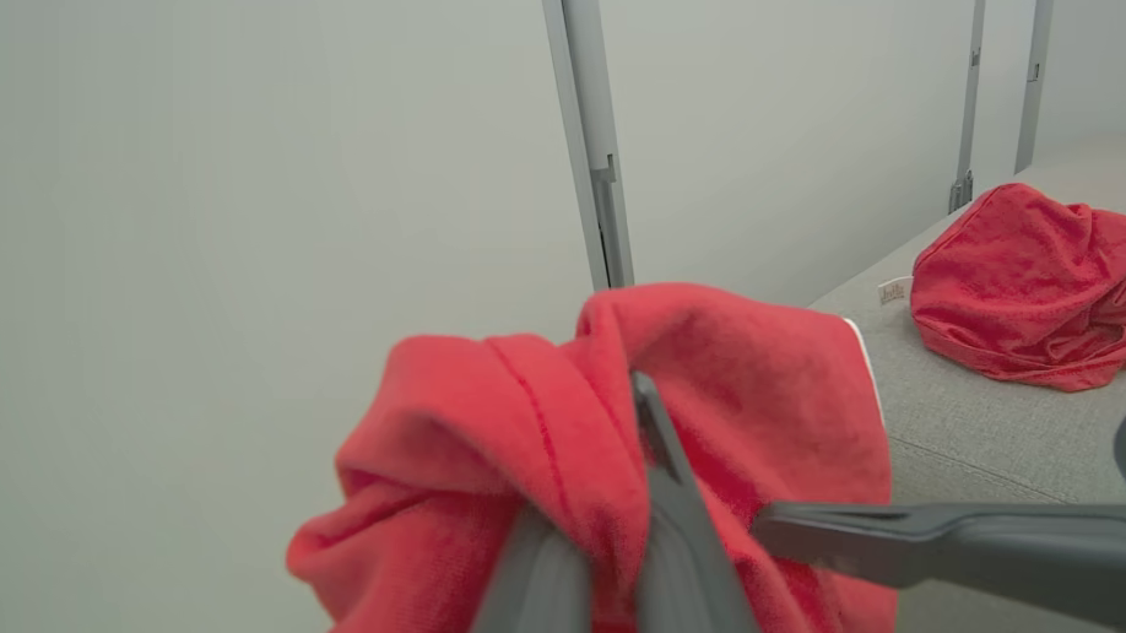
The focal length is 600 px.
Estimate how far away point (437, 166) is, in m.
0.592
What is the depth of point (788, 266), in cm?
108.4
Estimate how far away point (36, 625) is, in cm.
45.1
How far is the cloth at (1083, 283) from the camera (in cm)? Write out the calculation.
Actual size ≈ 13.4 cm
Edges: (1053, 387), (1105, 211)
Size in pixels = sqrt((1105 - 1053)^2 + (387 - 211)^2) = 184 px
Distance = focal length * actual size / size in pixels = 600 * 13.4 / 184 = 43.7 cm
